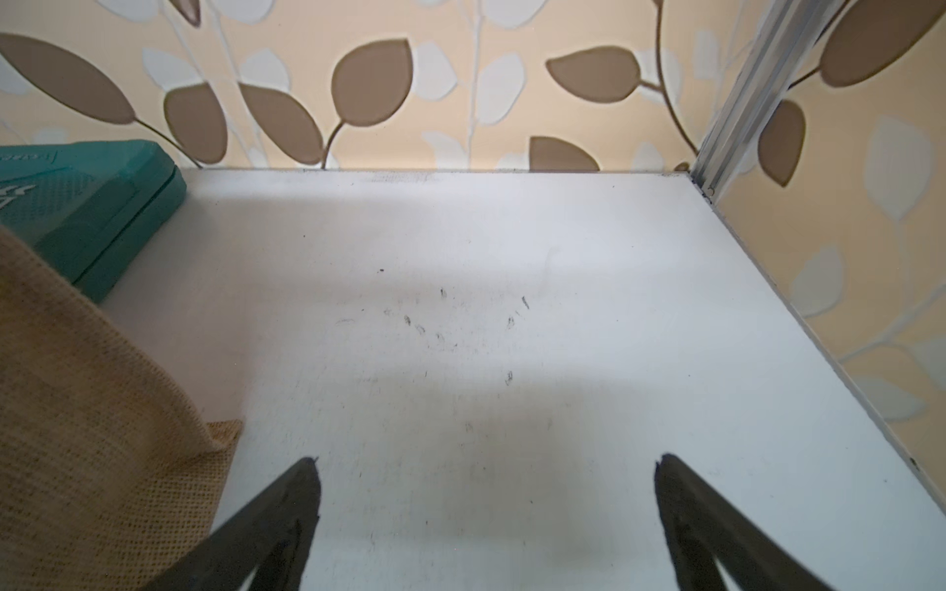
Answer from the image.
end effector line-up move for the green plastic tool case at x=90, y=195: left: 322 mm, up: 31 mm
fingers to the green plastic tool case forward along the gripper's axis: 209 mm
